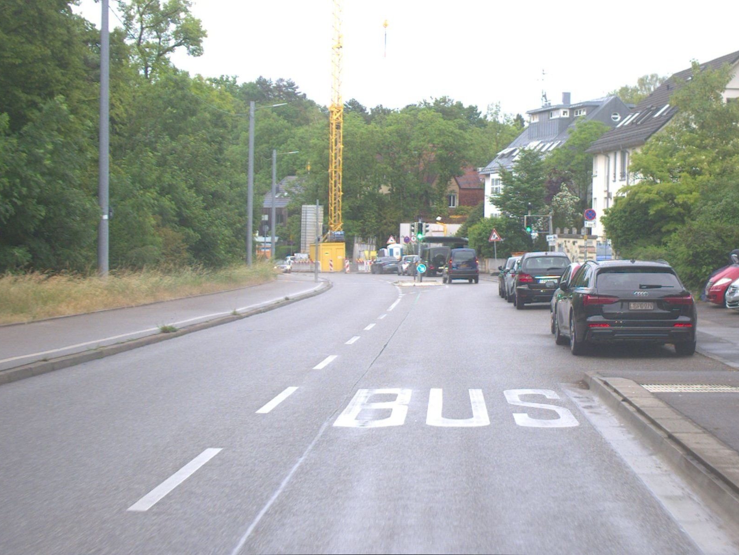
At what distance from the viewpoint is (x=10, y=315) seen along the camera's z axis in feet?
100

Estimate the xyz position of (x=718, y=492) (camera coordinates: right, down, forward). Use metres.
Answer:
(2.13, 1.30, 9.64)

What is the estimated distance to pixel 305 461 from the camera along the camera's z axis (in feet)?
38.4

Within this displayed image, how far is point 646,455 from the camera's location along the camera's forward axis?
12.3m

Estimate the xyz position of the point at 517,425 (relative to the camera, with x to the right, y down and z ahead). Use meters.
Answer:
(1.36, 1.35, 14.50)

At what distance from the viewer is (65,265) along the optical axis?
4216cm

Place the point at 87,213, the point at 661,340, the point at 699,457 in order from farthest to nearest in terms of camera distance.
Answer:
1. the point at 87,213
2. the point at 661,340
3. the point at 699,457

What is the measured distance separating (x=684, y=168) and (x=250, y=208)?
2695 cm

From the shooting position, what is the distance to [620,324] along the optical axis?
23261 mm

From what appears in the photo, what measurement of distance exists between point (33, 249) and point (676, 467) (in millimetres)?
31777

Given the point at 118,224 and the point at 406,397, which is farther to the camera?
the point at 118,224

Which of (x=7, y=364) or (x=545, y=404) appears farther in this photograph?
(x=7, y=364)

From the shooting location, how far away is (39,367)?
1967cm

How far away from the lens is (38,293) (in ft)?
114

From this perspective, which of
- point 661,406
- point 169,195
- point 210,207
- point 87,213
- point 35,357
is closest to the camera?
point 661,406

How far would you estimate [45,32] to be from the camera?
144ft

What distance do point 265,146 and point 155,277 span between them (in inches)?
1092

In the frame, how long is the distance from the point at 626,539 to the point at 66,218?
35.3 meters

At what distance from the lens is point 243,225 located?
238 feet

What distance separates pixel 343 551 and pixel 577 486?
2.83 meters

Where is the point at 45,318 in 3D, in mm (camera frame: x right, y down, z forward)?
(-6462, 814, 31639)

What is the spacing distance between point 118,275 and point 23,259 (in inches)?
125
